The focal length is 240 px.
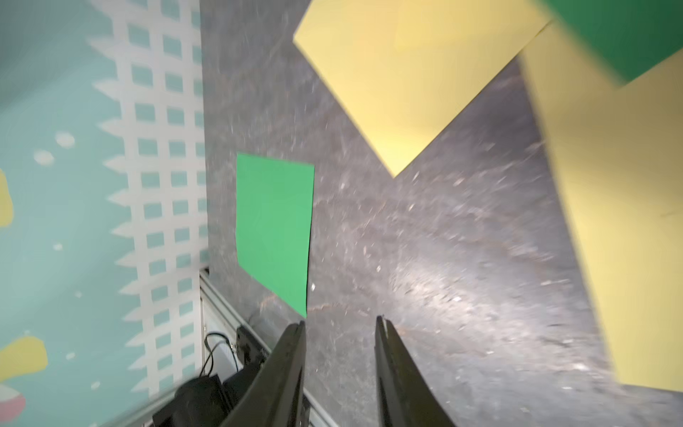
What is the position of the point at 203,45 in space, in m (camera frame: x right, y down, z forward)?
(-0.245, -0.280, 0.442)

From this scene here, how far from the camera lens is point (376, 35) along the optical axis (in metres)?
0.209

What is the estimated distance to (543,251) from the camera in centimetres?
14.9

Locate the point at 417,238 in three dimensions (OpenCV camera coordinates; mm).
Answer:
(69, 25, 204)

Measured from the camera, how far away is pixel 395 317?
0.745ft

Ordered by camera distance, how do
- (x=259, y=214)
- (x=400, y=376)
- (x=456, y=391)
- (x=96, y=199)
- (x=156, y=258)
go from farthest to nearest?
(x=156, y=258) → (x=96, y=199) → (x=259, y=214) → (x=456, y=391) → (x=400, y=376)

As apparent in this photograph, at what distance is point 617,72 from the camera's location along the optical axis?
0.122 metres

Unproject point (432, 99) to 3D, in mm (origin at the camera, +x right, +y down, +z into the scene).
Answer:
(74, -77, 183)

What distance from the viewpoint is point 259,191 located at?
36.3cm

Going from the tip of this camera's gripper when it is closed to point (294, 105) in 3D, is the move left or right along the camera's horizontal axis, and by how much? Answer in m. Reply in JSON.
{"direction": "left", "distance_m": 0.051}

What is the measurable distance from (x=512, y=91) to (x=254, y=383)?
7.73 inches

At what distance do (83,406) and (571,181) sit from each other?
833 millimetres

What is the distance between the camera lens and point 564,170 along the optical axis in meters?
0.139

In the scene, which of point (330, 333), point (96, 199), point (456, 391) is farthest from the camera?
point (96, 199)

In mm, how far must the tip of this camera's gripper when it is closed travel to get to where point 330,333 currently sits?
218

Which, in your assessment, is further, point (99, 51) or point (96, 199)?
point (96, 199)

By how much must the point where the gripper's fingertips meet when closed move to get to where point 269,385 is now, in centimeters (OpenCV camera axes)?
(-1.9, -0.3, -2.7)

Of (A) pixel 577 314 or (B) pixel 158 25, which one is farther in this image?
(B) pixel 158 25

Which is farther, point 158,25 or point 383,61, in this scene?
point 158,25

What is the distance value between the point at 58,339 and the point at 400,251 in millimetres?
632

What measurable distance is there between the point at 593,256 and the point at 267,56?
1.201ft

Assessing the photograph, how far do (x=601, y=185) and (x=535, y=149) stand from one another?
0.115 ft

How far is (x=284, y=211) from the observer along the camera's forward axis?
0.326m

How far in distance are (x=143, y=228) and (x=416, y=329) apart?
1.792 ft

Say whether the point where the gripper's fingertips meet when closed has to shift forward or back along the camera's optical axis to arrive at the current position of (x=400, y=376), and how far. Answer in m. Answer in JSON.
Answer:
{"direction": "back", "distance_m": 0.026}

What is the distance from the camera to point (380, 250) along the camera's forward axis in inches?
9.05

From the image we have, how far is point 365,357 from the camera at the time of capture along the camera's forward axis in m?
0.259
